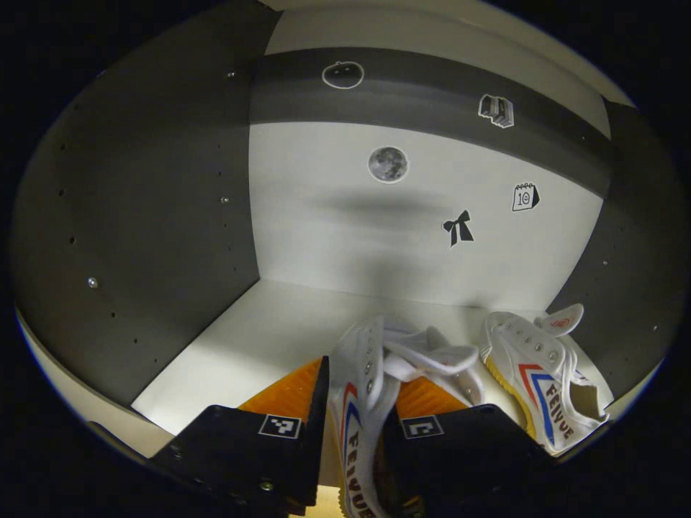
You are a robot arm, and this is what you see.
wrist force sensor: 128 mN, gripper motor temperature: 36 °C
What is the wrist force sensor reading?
The wrist force sensor reads 128 mN.
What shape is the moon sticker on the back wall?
Round, like a circle
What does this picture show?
A robot gripper is at a white sneaker inside a compartment, with a second matching sneaker to the right.
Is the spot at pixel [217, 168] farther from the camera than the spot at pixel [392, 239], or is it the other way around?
the spot at pixel [392, 239]
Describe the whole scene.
A gripper with orange and black fingers reaches into a compartment with a white floor and dark side walls. Two white sneakers with red and blue stripes are inside, one of them between the fingers. The light and dark back wall has several black and white stickers on it, including a moon and a bow.
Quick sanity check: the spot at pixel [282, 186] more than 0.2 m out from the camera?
yes
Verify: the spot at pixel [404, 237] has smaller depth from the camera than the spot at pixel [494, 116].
no
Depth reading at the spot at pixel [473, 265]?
0.256 m
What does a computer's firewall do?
Blocks unwanted network traffic
